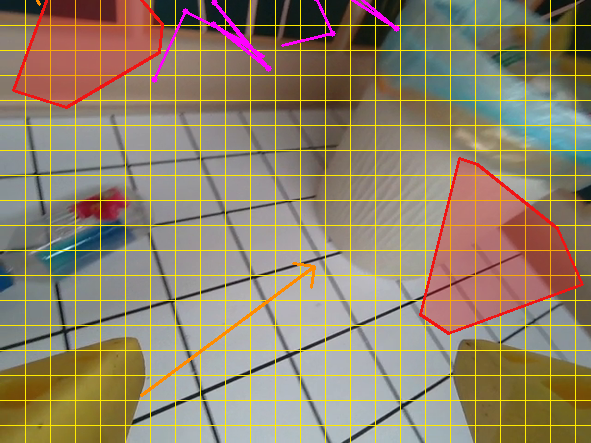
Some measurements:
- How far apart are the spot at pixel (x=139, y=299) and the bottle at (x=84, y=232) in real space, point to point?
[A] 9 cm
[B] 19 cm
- A
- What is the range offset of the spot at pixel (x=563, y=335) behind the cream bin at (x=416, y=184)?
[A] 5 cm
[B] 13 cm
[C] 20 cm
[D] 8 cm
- C
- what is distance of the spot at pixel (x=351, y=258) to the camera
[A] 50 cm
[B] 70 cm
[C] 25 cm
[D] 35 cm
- A
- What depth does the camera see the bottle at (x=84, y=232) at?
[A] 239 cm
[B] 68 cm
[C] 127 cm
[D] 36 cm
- D
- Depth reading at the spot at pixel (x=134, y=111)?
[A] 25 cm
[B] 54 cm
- B
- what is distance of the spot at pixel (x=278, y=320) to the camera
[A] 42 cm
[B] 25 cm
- A
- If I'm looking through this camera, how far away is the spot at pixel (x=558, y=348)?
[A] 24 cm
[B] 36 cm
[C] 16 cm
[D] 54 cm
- D
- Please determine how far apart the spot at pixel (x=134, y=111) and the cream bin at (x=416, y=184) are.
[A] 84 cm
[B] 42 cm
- B
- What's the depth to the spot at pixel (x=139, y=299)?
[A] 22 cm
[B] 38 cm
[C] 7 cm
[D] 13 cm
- B
